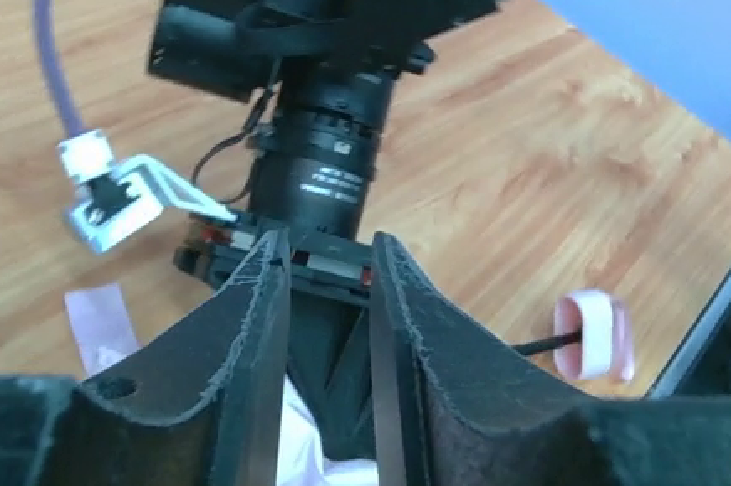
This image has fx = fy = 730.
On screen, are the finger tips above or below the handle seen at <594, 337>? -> Above
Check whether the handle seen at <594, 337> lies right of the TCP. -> Yes
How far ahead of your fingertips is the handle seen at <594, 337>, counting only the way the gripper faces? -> 10.8 centimeters
